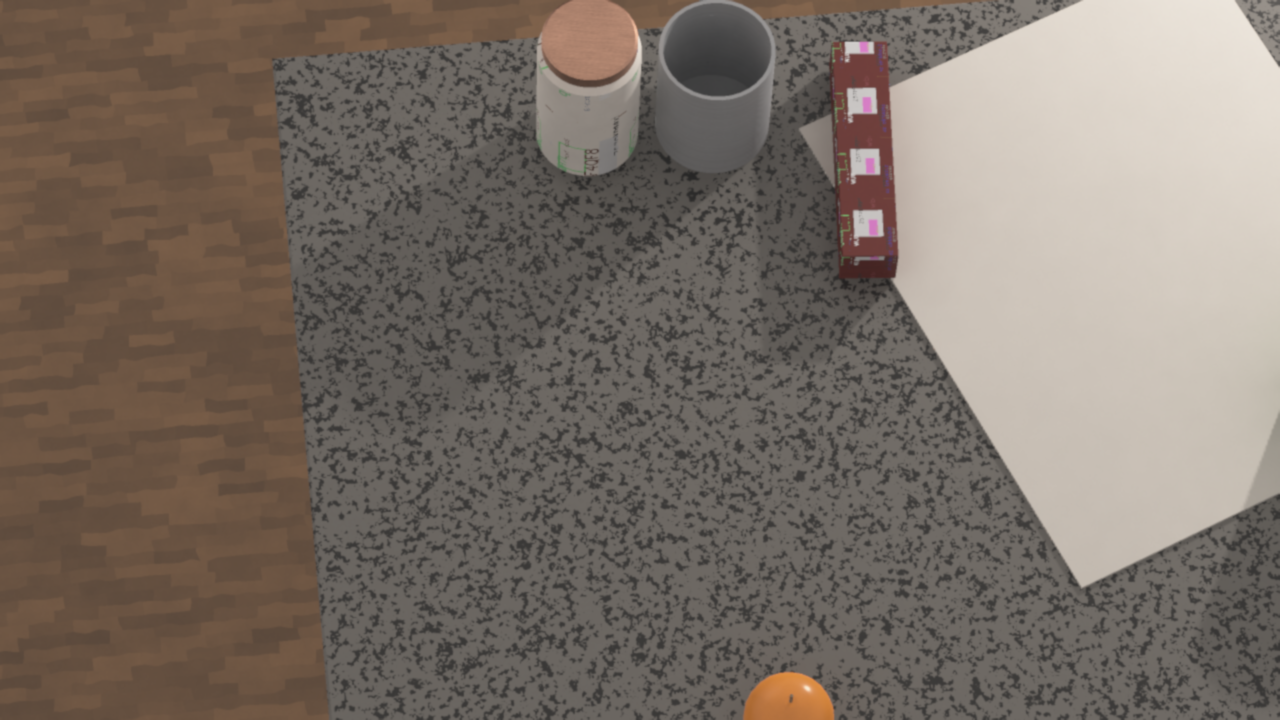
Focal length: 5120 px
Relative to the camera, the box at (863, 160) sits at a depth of 3.85 m.
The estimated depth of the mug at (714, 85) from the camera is 3.91 m.
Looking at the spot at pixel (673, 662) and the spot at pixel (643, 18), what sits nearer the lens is the spot at pixel (673, 662).
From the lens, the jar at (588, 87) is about 3.76 m away.
